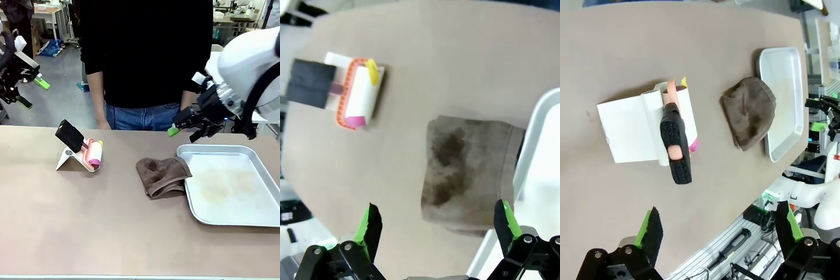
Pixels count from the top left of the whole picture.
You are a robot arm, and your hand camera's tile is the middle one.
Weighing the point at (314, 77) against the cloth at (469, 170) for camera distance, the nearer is the cloth at (469, 170).
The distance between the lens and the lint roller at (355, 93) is 37.3 cm.
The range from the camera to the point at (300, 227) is 63.1 cm.
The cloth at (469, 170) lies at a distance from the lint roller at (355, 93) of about 24.1 cm.
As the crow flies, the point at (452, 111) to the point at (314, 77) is 25.6 cm.
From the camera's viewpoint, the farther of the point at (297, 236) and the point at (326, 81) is the point at (297, 236).
